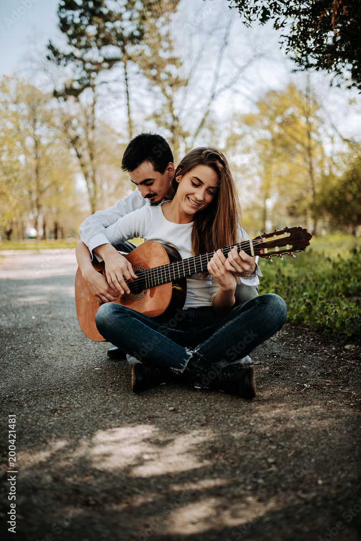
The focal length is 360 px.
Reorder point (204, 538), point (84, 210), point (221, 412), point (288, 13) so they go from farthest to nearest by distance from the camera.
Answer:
point (84, 210) → point (288, 13) → point (221, 412) → point (204, 538)

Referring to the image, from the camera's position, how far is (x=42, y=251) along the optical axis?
16.4m

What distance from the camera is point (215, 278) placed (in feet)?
7.79

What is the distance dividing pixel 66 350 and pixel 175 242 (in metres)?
1.48

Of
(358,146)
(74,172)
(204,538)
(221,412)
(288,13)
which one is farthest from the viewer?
(74,172)

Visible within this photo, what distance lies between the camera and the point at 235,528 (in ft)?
4.07

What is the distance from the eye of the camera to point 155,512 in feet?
4.34

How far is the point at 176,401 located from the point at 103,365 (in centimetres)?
93

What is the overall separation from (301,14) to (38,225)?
19332 mm

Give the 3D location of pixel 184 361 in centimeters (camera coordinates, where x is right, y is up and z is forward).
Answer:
(3, -58, 233)

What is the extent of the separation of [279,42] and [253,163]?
50.8ft

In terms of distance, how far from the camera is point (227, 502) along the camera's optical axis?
1.37 meters

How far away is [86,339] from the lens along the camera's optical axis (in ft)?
12.2

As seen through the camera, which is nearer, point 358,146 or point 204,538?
point 204,538

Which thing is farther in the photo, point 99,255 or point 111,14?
point 111,14

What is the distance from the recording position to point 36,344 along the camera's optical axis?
137 inches

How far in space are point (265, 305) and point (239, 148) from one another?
16077 millimetres

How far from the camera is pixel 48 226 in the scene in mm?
35156

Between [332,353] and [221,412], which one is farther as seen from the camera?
[332,353]

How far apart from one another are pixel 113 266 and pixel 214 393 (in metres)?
1.13

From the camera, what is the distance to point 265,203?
21266 millimetres

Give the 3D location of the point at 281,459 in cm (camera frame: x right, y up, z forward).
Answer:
(45, -84, 162)

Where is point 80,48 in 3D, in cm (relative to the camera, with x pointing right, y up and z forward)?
(-387, 854, 1408)
